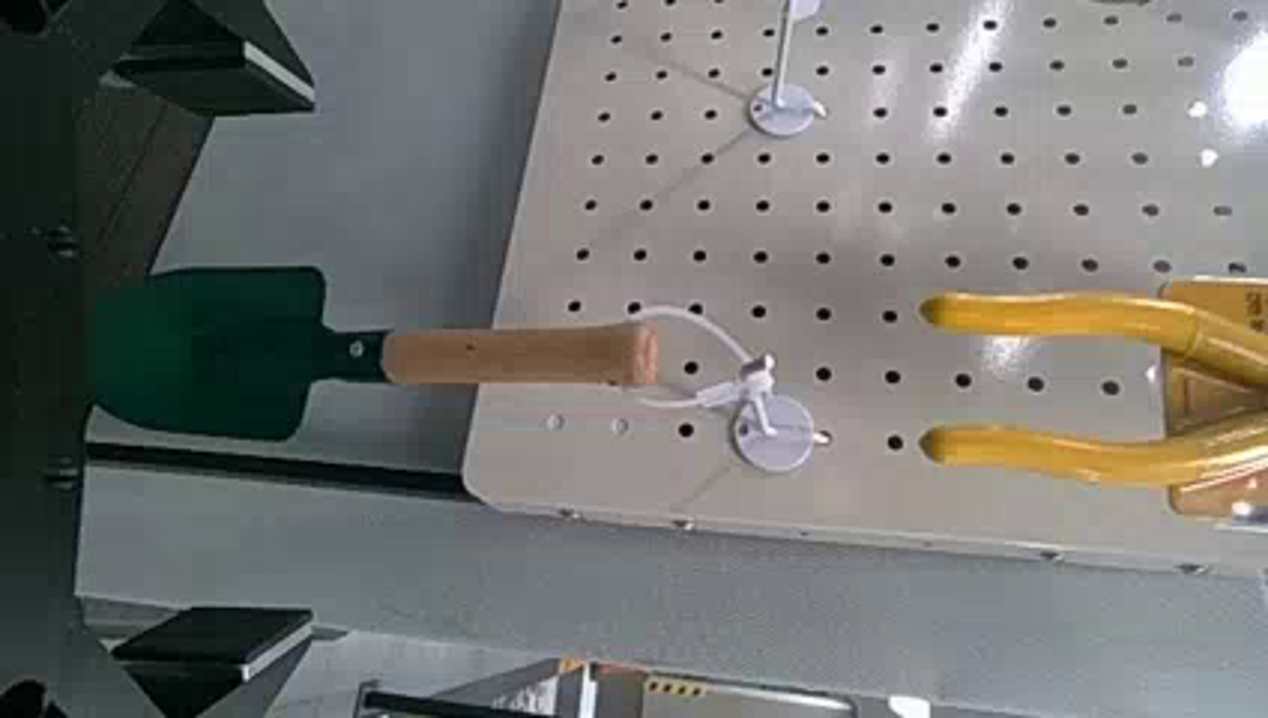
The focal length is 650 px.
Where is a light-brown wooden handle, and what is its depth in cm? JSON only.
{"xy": [593, 354], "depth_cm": 19.1}
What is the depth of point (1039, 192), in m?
0.301
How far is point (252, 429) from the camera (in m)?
0.215
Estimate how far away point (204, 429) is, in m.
0.216
